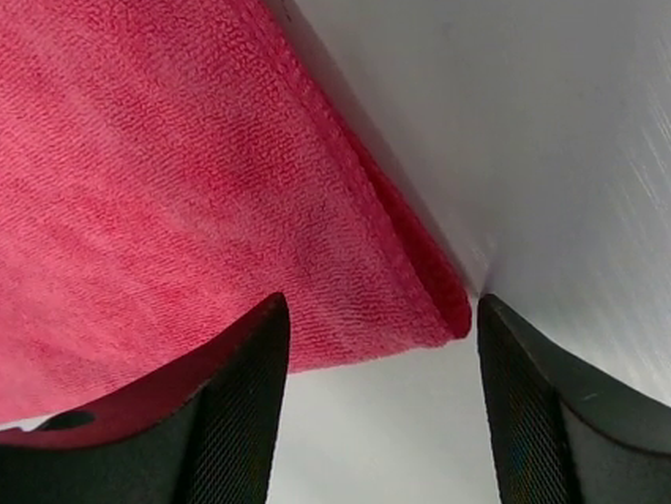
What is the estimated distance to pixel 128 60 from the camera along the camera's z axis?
0.140 m

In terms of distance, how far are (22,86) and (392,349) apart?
115 millimetres

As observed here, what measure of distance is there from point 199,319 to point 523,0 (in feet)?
0.437

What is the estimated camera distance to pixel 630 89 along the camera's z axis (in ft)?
0.335

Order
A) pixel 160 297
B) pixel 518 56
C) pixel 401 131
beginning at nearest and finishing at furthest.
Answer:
pixel 518 56 < pixel 401 131 < pixel 160 297

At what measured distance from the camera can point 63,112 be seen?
6.29 inches

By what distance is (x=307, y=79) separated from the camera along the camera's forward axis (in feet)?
0.413

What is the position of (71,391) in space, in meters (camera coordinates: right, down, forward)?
(-0.103, 0.054, 0.253)

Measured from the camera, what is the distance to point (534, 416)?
0.091 meters

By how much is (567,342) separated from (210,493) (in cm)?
9.4

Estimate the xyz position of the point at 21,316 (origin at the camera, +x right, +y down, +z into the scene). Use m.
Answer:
(-0.117, 0.024, 0.243)

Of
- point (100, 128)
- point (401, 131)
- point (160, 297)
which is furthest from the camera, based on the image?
point (160, 297)

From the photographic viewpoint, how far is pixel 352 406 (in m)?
0.210

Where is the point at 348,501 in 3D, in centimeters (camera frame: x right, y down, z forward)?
(0.5, 10.0, 25.4)

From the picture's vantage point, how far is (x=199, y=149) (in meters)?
0.148

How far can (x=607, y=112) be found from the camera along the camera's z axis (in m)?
0.107

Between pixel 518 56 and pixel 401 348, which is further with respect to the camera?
pixel 401 348

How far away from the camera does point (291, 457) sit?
0.248 metres

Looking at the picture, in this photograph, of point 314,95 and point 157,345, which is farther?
point 157,345

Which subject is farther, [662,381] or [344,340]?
[344,340]

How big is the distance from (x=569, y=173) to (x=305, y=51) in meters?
0.058

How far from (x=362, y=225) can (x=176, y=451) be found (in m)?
0.079

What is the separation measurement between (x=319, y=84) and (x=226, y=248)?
0.187 feet
